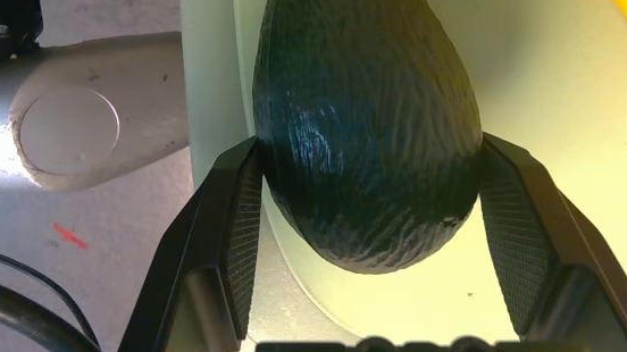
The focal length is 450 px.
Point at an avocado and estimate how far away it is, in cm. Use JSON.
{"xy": [368, 122], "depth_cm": 9.3}
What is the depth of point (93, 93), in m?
0.209
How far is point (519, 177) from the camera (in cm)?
9.6
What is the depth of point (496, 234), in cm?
10.5
